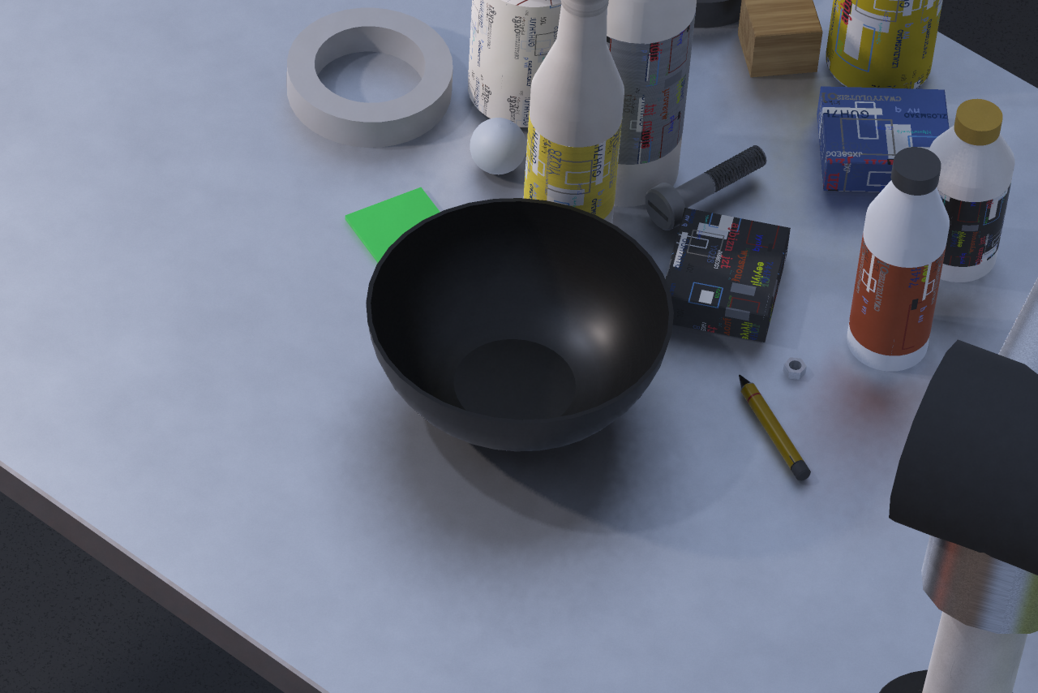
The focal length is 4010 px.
[request] What's the depth to the bowl @ (x=519, y=322)?
a. 461 centimetres
b. 261 centimetres
[reply] b. 261 centimetres
[request] If I'm looking through this camera, how far away is the bottle @ (x=899, y=265)?
a. 38 centimetres
b. 71 centimetres
c. 253 centimetres
d. 134 centimetres
[reply] c. 253 centimetres
[request] Are the camera and the box @ (x=726, y=273) separated by more than 100 centimetres?
a. Yes
b. No
[reply] a. Yes
[request] What depth would a depth sensor at the camera report for the point at (x=927, y=174)?
a. 1365 centimetres
b. 249 centimetres
c. 439 centimetres
d. 774 centimetres
[reply] b. 249 centimetres
